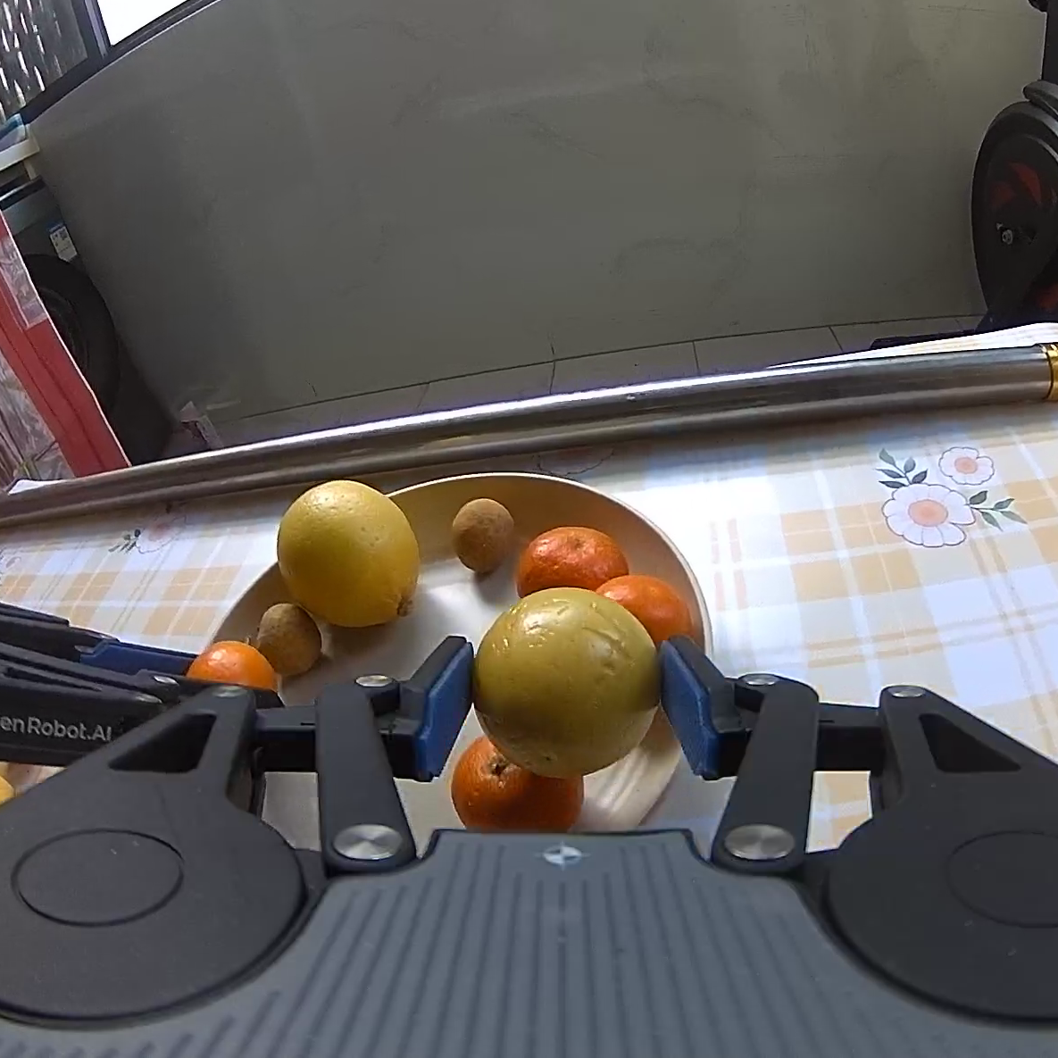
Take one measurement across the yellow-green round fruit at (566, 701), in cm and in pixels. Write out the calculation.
Real span ~ 3.8 cm
Opposite edges: (566, 587), (566, 778)
Span in the image = 778 - 587 = 191 px
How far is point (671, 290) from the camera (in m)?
1.288
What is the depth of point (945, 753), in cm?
7.3
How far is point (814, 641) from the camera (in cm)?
21.4
